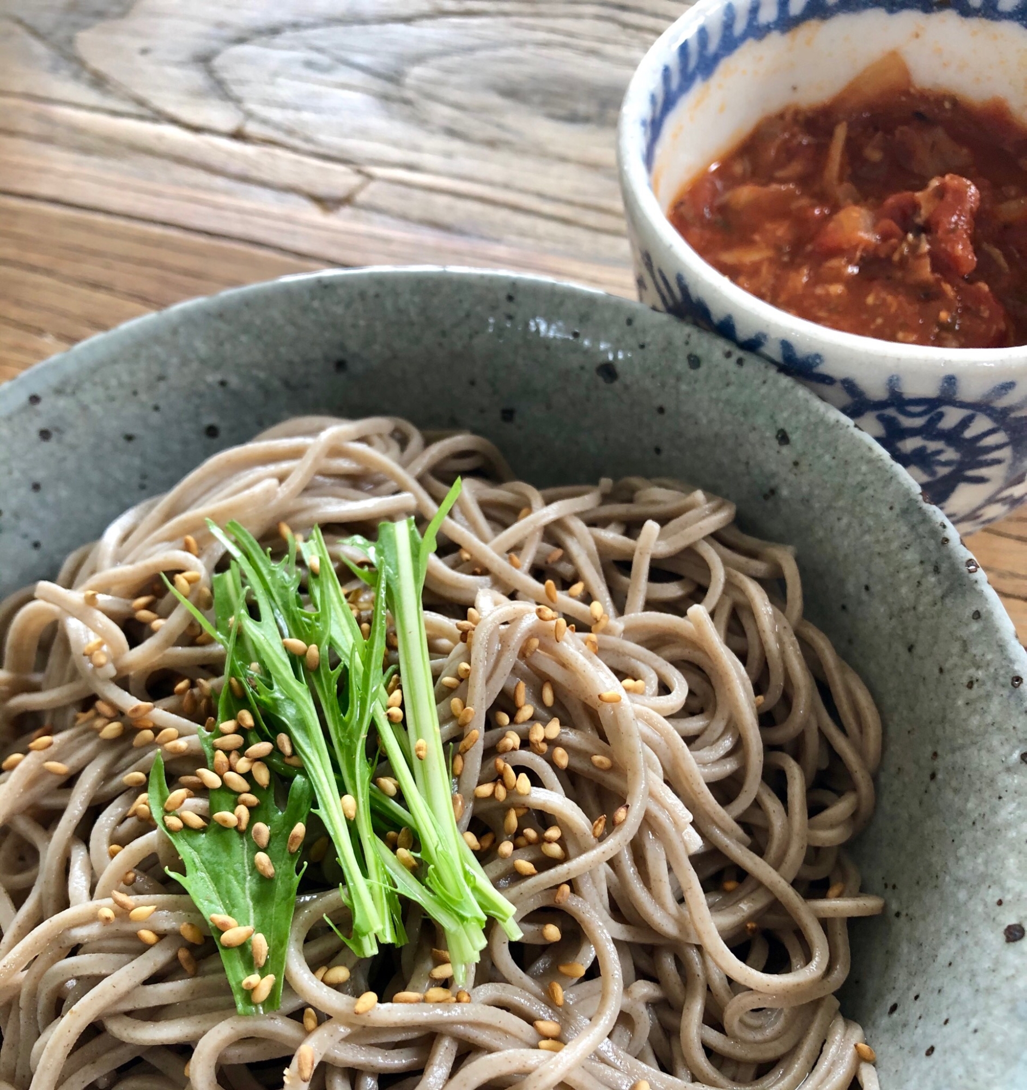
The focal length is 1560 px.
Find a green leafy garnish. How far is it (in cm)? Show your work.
Location: (342, 741)
Edges: (290, 536), (386, 942)
Span in pixels = √((386 - 290)² + (942 - 536)²) = 417 px
Real span ≈ 5.5 cm
Depth = focal length × real span / span in pixels = 1560 × 5.5 / 417 = 20.6 cm
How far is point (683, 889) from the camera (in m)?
0.210
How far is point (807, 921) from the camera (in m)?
0.212
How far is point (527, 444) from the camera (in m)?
0.264
